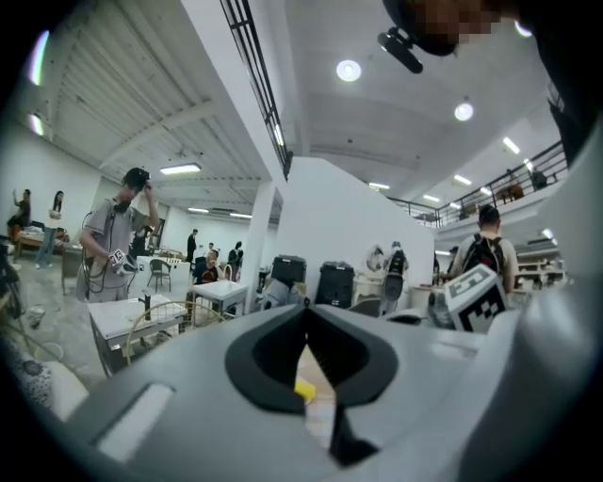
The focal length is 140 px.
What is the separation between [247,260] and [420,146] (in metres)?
7.263

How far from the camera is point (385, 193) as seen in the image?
7.980 metres

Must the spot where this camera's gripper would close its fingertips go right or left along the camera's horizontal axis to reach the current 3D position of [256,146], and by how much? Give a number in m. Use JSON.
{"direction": "left", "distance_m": 0.590}

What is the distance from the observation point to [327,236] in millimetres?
3127

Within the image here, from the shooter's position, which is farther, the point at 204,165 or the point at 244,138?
the point at 204,165

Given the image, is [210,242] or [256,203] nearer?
[256,203]

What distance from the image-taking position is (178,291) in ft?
9.178

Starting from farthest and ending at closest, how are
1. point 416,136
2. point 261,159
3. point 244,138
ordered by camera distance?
point 416,136 → point 261,159 → point 244,138

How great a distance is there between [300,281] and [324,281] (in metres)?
0.410

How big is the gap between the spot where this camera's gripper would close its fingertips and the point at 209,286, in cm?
210.5

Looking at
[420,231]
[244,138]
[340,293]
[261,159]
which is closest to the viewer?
[244,138]

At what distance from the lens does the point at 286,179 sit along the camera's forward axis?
357.1cm

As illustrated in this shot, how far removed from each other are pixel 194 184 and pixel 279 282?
3.514 metres

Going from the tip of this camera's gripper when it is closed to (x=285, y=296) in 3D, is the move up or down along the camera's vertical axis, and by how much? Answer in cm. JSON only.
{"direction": "down", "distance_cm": 73.1}

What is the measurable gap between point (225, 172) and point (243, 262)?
2044 millimetres

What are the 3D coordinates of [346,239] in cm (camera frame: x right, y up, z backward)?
(100.0, -12.2, -310.3)

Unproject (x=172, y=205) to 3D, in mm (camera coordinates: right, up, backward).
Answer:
(-5041, 1116, -4380)

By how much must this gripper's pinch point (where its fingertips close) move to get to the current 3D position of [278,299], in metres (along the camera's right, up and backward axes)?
(-0.297, -0.764, -1.545)

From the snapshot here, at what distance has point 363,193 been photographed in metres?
3.290

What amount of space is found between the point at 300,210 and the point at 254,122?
2.082 metres

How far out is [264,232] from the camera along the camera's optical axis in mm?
2380

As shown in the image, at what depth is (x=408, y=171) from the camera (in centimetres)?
584.8

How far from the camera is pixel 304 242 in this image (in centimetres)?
312.4

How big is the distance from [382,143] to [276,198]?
16.877 ft

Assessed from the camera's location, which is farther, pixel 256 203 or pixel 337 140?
pixel 337 140

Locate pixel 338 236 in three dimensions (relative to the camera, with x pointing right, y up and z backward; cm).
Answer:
(82.9, -5.8, -311.9)

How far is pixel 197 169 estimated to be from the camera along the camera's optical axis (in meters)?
2.047
